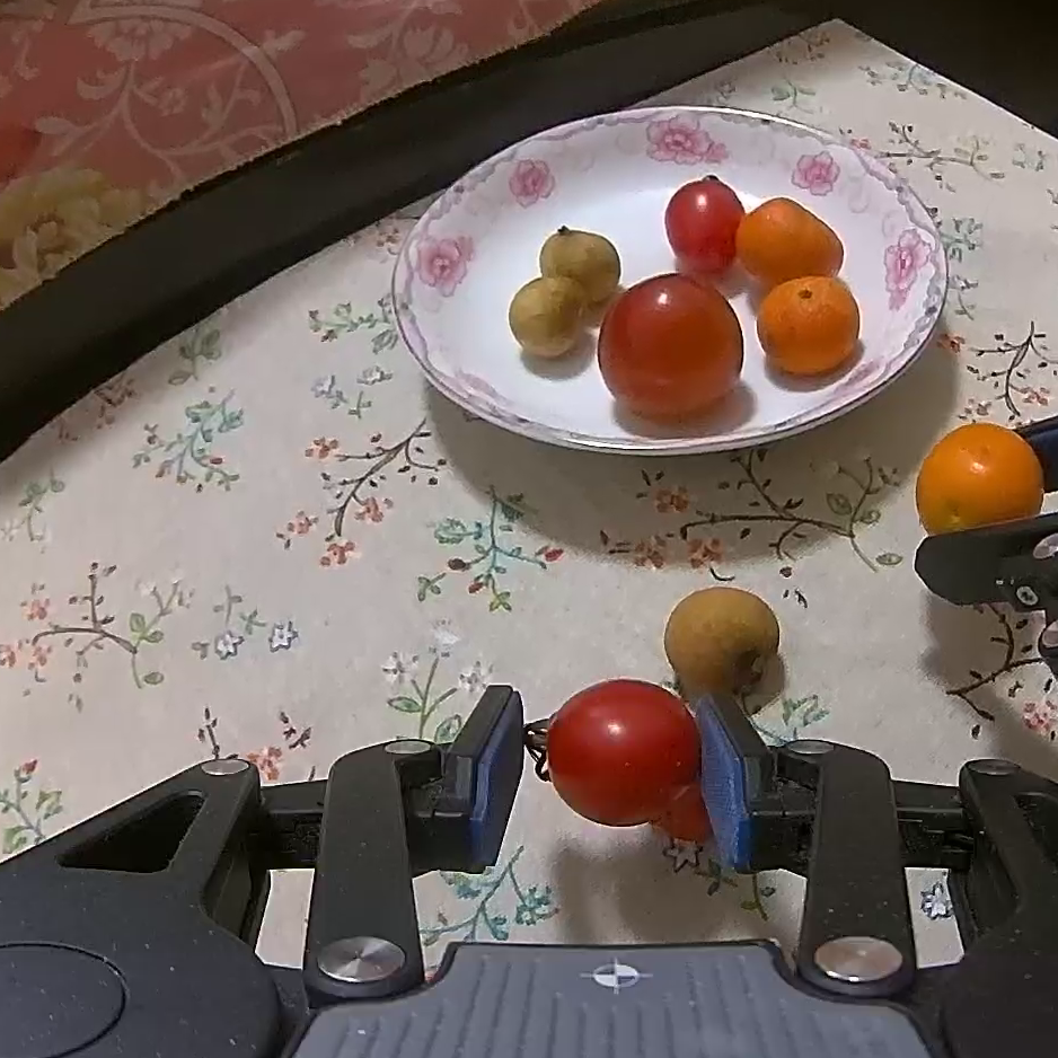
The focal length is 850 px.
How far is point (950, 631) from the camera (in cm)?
21.6
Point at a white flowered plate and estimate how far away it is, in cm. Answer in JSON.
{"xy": [617, 169], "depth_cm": 32.5}
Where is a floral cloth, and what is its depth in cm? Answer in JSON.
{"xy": [165, 543], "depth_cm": 25.8}
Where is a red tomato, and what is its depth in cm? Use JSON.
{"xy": [623, 750], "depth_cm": 14.5}
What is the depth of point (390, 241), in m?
0.339
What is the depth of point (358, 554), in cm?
24.9
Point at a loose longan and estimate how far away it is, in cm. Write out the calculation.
Pixel: (723, 643)
Endpoints: (664, 645), (779, 642)
Apparent size = sqrt((779 - 664)^2 + (645 - 642)^2) = 115 px
True size: about 2.8 cm
Distance = focal length * true size / apparent size = 850 * 2.8 / 115 = 20.7 cm
